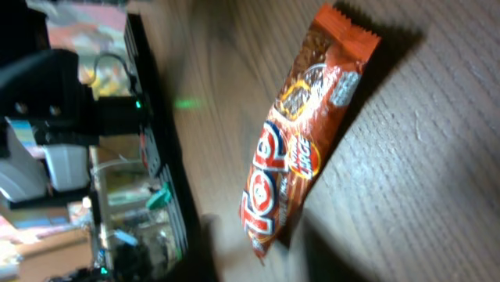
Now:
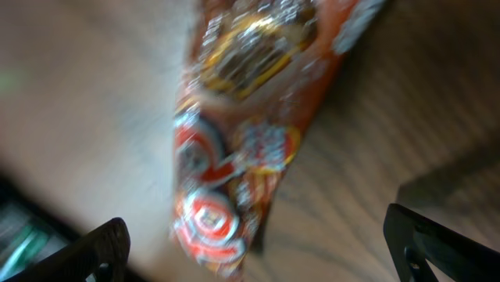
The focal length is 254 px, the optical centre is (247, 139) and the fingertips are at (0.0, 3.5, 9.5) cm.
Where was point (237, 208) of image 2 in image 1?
[276, 193]
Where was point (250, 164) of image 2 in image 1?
[293, 165]
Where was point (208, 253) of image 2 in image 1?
[252, 219]
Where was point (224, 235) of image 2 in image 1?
[263, 209]
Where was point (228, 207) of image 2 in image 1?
[271, 189]
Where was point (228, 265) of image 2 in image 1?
[258, 236]
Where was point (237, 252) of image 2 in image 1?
[266, 229]
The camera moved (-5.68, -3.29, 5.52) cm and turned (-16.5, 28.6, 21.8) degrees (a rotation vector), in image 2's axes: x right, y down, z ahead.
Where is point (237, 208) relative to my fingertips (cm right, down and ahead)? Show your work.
Match in image 1: (276, 193)
Lens distortion: small
Corrected for the turn = (276, 193) rotated by (16.5, -28.6, -21.8) degrees = (152, 130)
Disparity in x = 152 - 237 = -85 px
Pixels from centre = 152 - 247 = -95 px
Depth = (focal length * move right - pixels from centre * move ahead) / disparity = (254 * (-5.68) - (-95) * 5.52) / (-85) = (-1442.72 - (-524.4)) / (-85) = -918.32 / (-85) = 10.8 cm
Right of the camera = (x - centre x) * depth / focal length = (237 - 247) * 10.8 / 254 = -0.4 cm
Down from the camera = (y - centre y) * depth / focal length = (208 - 139) * 10.8 / 254 = 2.9 cm
From the fingertips = (right, down, depth) - fingertips = (-0.4, 2.9, 10.8) - (0.0, 3.5, 9.5) = (-0.4, -0.6, 1.3) cm
Between the fingers? maybe
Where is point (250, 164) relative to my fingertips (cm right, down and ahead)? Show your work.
Match in image 1: (293, 165)
Lens distortion: small
Corrected for the turn = (293, 165) rotated by (16.5, -28.6, -21.8) degrees = (157, 96)
Disparity in x = 157 - 250 = -93 px
Pixels from centre = 157 - 247 = -90 px
Depth = (focal length * move right - pixels from centre * move ahead) / disparity = (254 * (-5.68) - (-90) * 5.52) / (-93) = (-1442.72 - (-496.8)) / (-93) = -945.92 / (-93) = 10.2 cm
Right of the camera = (x - centre x) * depth / focal length = (250 - 247) * 10.2 / 254 = 0.1 cm
Down from the camera = (y - centre y) * depth / focal length = (164 - 139) * 10.2 / 254 = 1.0 cm
From the fingertips = (right, down, depth) - fingertips = (0.1, 1.0, 10.2) - (0.0, 3.5, 9.5) = (0.1, -2.5, 0.7) cm
Between the fingers? no
